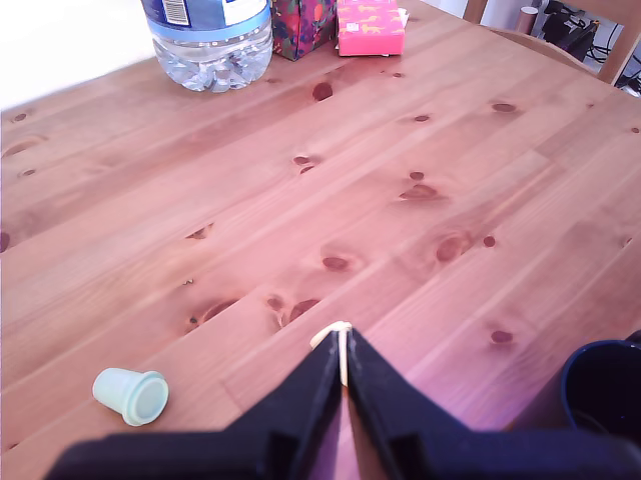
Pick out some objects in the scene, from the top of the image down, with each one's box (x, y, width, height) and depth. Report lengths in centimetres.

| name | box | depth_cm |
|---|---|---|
| plastic water bottle | [141, 0, 131, 92] | 52.8 |
| pink box | [337, 0, 68, 56] | 62.2 |
| floral patterned box | [271, 0, 66, 61] | 60.4 |
| dark blue mug | [513, 330, 128, 117] | 29.2 |

